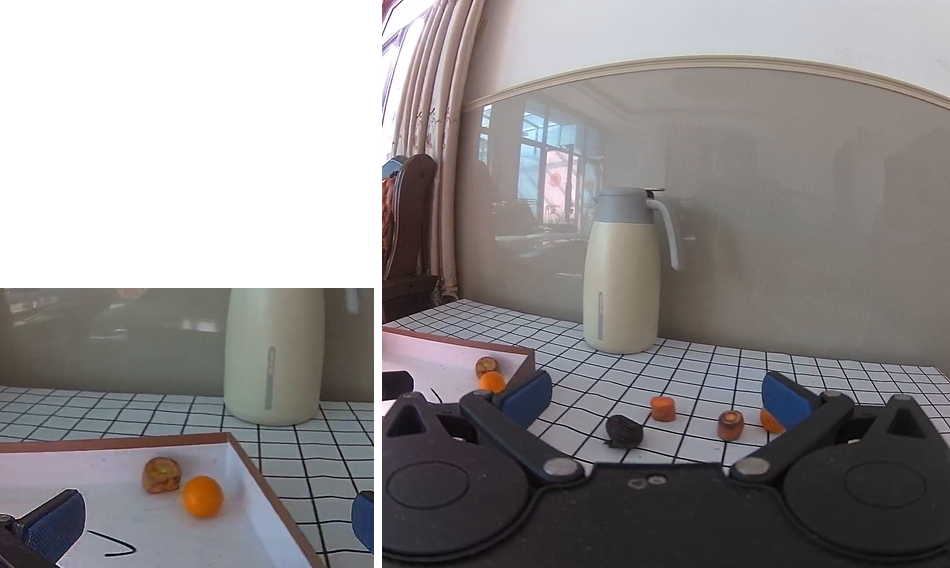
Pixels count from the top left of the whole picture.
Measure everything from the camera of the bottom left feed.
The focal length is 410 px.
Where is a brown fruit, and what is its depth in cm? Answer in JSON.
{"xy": [161, 474], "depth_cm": 35.5}
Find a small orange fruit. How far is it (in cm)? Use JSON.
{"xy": [203, 496], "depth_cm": 32.0}
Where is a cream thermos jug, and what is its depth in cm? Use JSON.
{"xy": [275, 325], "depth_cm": 48.6}
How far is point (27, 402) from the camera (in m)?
0.577
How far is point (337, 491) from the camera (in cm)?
37.6
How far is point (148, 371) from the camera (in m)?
0.662
